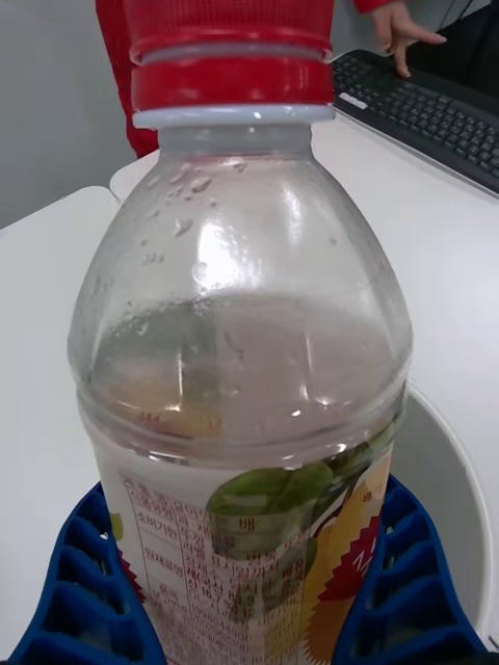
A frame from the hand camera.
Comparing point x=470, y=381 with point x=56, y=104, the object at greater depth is point x=56, y=104.
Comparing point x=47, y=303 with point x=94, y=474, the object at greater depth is point x=47, y=303.
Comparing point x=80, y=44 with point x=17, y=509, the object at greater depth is point x=80, y=44.
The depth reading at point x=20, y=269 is 609 mm.
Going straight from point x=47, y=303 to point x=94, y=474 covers 258 mm.
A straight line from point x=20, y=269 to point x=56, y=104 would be 872 mm long.
